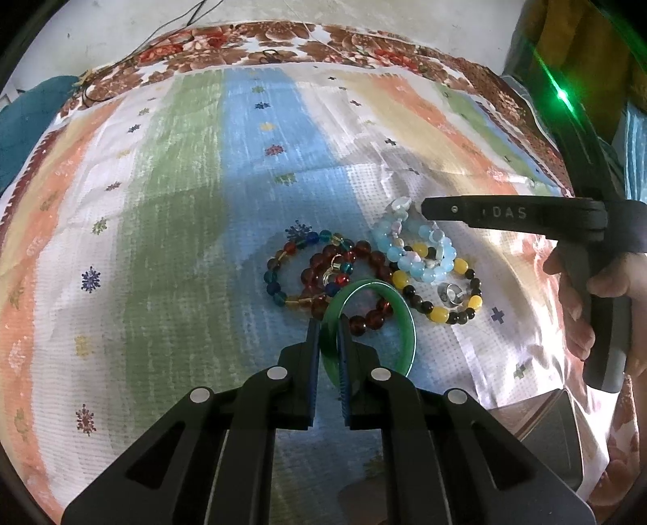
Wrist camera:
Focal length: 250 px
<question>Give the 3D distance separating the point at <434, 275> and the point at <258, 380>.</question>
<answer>Approximately 15.3 centimeters</answer>
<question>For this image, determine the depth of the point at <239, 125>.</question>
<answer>Approximately 25.6 centimeters</answer>
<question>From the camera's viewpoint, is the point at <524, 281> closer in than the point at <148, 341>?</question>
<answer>Nope</answer>
